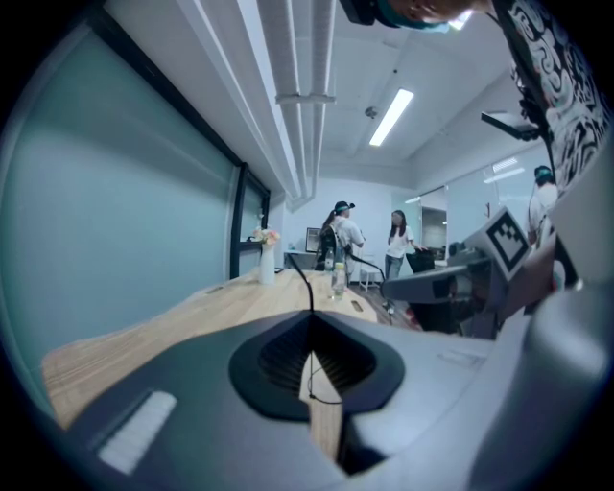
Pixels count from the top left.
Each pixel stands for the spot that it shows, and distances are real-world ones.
<question>Can you estimate how far the spot at pixel (232, 248) is from the spot at pixel (205, 143)? Use a full sentence.</question>
<answer>The direct distance between the spot at pixel (205, 143) and the spot at pixel (232, 248) works out to 3.2 ft.</answer>
<question>which one closer to camera, the spot at pixel (365, 225) or the spot at pixel (241, 157)? Use a full sentence.</question>
<answer>Comparing the spot at pixel (365, 225) with the spot at pixel (241, 157), the nearer to the camera is the spot at pixel (241, 157).</answer>
<question>depth of the spot at pixel (205, 143)
Tell me briefly.</question>
<answer>The depth of the spot at pixel (205, 143) is 2.7 ft.</answer>
<question>Please tell me the depth of the spot at pixel (380, 307) as seen from the camera. Use a full sentence.</question>
<answer>Along the camera's viewing axis, the spot at pixel (380, 307) is 6.8 ft out.</answer>
<question>Depth check: which is nearer the camera, the spot at pixel (380, 184) or the spot at pixel (175, 211)? Use a full sentence.</question>
<answer>Between the spot at pixel (380, 184) and the spot at pixel (175, 211), the lens is nearest to the spot at pixel (175, 211).</answer>
<question>In three-dimensional space, how far apart are the spot at pixel (175, 211) and the spot at pixel (241, 157)? Use a full sentence.</question>
<answer>The real-world distance between the spot at pixel (175, 211) and the spot at pixel (241, 157) is approximately 2.8 ft.</answer>
<question>Please report the distance between the lens and the spot at pixel (232, 248). Use a full sentence.</question>
<answer>The z-distance from the camera to the spot at pixel (232, 248) is 4.4 ft.</answer>
